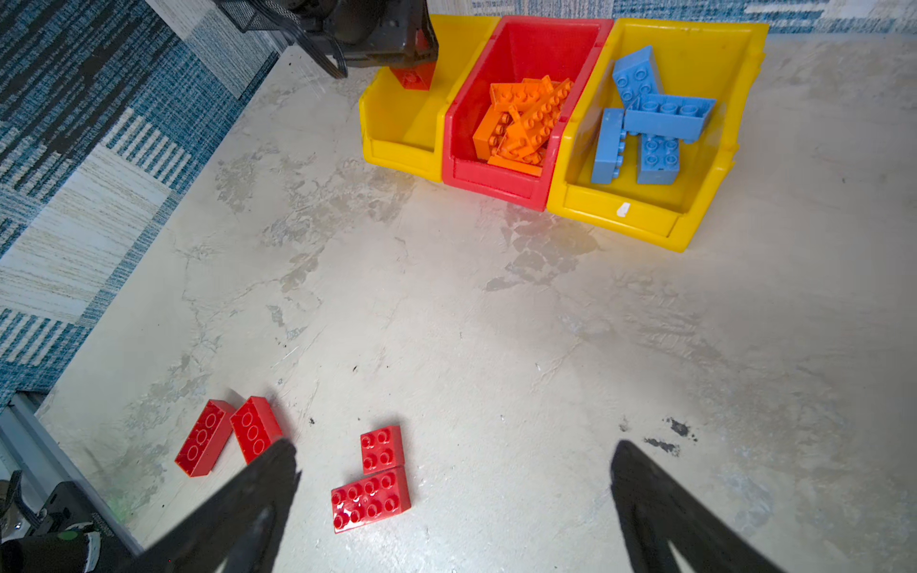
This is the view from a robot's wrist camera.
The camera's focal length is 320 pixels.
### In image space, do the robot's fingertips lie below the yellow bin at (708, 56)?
yes

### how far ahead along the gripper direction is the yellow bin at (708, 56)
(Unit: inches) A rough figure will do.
11

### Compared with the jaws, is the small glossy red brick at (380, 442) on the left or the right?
left

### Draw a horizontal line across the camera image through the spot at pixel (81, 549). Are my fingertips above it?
yes

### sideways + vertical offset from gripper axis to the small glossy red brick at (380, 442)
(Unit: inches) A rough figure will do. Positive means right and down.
[-2, 6]

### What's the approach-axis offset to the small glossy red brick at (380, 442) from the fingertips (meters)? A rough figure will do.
0.13

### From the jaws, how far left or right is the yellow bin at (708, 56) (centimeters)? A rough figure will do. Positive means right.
23

